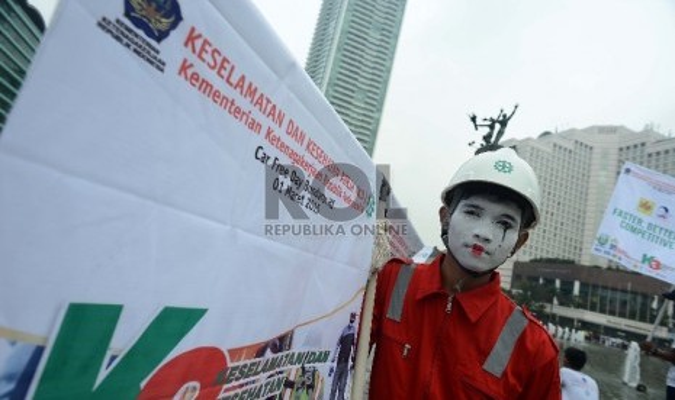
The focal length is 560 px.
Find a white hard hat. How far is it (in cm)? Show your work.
Pixel: (500, 176)
Opposite edges: (459, 167), (537, 183)
Apparent span = sqrt((537 - 459)^2 + (183 - 167)^2) = 80 px
Actual span: about 21.0 cm
Distance from the camera = focal length * actual span / apparent span = 560 * 21.0 / 80 = 147.0 cm
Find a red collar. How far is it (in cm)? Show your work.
Pixel: (465, 297)
Opposite edges: (415, 274), (495, 300)
Apparent span = sqrt((495 - 415)^2 + (300 - 274)^2) = 84 px
Actual span: about 22.4 cm
Distance from the camera = focal length * actual span / apparent span = 560 * 22.4 / 84 = 149.3 cm
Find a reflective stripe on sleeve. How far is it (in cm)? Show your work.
Pixel: (505, 344)
Opposite edges: (491, 373), (521, 310)
Apparent span = sqrt((521 - 491)^2 + (373 - 310)^2) = 70 px
Actual span: about 17.6 cm
Distance from the camera = focal length * actual span / apparent span = 560 * 17.6 / 70 = 140.8 cm
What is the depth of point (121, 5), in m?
0.794
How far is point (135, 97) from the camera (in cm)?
81.8
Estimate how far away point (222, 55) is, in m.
0.932
